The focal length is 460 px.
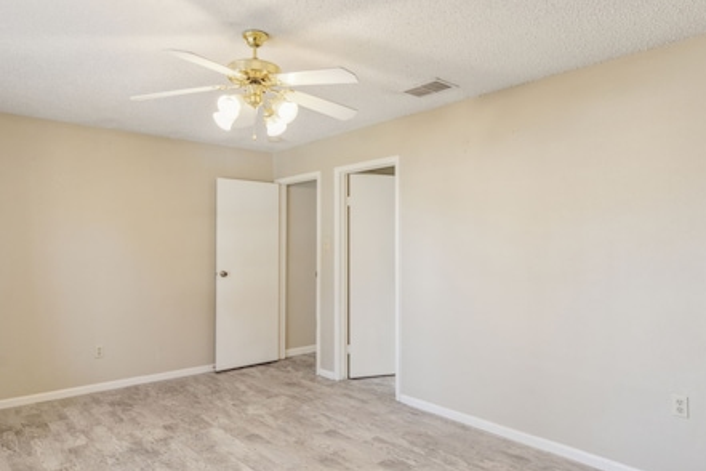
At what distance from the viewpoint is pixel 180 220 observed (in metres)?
4.64

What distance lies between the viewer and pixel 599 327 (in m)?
2.74

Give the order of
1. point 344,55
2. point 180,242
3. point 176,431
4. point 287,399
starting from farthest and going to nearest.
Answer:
point 180,242, point 287,399, point 176,431, point 344,55

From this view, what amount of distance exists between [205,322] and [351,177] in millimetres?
2141

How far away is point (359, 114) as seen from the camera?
152 inches

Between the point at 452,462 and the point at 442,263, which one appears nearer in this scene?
the point at 452,462

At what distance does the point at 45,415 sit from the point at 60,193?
5.99 feet

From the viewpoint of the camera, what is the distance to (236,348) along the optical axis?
484cm

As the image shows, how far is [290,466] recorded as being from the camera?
106 inches

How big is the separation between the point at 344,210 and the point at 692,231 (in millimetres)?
2823

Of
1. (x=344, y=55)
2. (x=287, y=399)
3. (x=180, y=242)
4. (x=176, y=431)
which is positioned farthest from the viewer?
(x=180, y=242)

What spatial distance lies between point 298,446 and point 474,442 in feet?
3.86

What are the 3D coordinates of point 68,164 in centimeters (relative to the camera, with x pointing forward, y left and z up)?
(400, 248, 61)

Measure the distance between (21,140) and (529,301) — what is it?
4.15m

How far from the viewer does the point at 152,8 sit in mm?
2129

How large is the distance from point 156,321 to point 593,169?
3941 mm

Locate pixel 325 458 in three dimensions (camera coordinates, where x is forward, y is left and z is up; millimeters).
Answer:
(2798, 170, -1384)

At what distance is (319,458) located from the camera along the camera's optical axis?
2796 mm

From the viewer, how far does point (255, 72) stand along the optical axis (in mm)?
2171

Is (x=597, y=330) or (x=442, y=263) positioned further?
(x=442, y=263)

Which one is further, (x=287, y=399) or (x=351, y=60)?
(x=287, y=399)

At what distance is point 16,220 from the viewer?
3737mm

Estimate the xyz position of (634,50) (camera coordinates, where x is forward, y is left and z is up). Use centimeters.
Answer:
(262, -156, 102)
